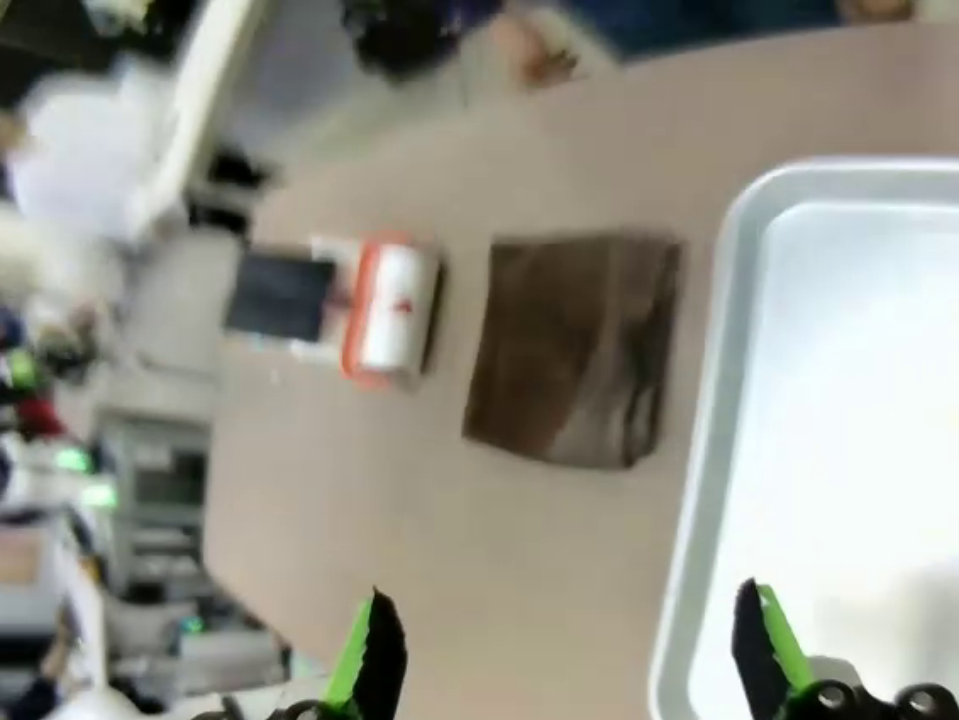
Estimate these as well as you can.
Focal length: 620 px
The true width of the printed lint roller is 6.9 cm.
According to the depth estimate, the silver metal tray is 29.6 cm from the camera.
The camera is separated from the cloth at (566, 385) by 41.9 cm.
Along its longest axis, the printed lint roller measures 12.8 cm.
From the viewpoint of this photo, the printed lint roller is 49.7 cm away.
